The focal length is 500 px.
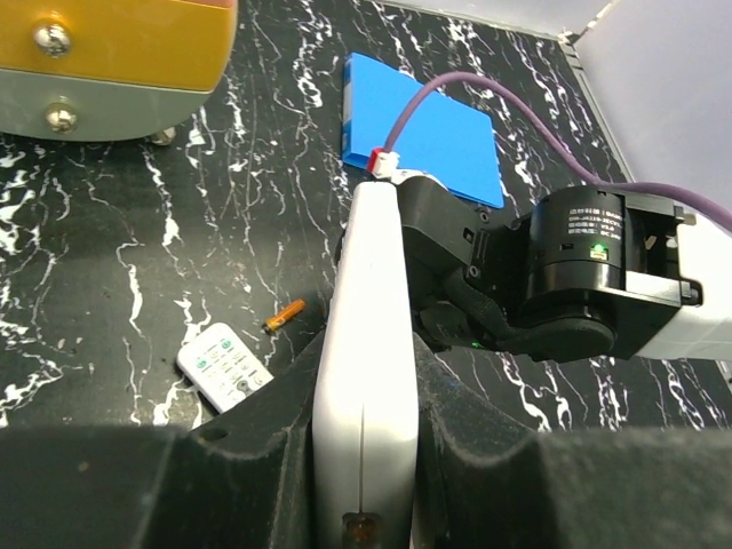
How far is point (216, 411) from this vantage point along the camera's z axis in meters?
0.399

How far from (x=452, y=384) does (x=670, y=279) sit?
17.7 centimetres

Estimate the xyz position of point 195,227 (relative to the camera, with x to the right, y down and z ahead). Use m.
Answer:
(-0.156, -0.043, 0.456)

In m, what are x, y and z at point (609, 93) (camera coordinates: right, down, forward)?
(0.453, -0.337, 0.907)

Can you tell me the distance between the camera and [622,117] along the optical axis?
88.6cm

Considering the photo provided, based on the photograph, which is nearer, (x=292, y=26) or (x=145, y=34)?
(x=145, y=34)

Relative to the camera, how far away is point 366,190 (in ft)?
0.557

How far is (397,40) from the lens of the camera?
2.288 feet

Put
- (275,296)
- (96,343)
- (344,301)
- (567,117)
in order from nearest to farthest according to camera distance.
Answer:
(344,301)
(96,343)
(275,296)
(567,117)

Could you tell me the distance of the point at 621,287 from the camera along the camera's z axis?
0.733 feet

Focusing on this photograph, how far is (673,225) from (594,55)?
842 millimetres

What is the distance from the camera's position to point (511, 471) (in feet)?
0.140

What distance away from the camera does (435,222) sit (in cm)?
25.2

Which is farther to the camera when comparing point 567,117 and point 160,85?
point 567,117

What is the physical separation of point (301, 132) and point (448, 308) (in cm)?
34.3

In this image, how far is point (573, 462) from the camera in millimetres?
33

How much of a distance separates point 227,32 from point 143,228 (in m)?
0.180

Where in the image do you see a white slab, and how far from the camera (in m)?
(367, 286), 0.104 m
